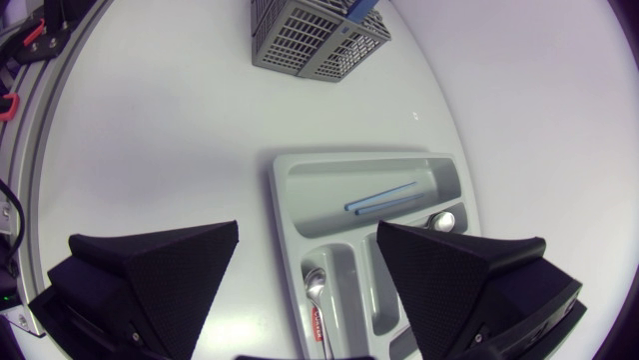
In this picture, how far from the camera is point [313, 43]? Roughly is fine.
25 cm
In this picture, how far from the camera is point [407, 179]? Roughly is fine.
36 cm
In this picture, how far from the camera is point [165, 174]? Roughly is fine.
18 cm
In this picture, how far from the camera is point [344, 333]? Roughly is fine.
21 cm
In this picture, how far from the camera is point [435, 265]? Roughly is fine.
6 cm
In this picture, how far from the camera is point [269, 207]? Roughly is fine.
23 cm
